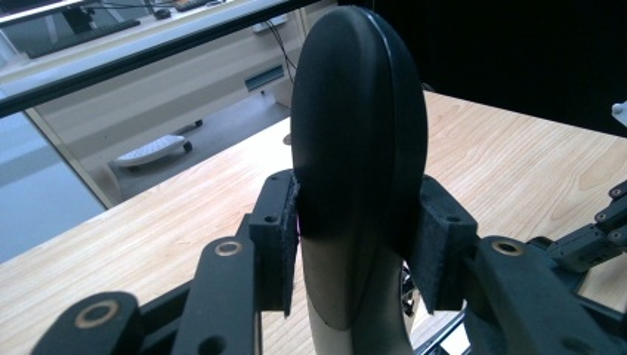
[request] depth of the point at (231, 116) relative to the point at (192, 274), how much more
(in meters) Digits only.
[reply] 1.867
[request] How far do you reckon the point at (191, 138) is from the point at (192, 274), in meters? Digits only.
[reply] 1.866
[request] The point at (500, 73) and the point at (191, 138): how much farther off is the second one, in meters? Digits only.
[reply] 0.878
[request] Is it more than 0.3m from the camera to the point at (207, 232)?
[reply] yes
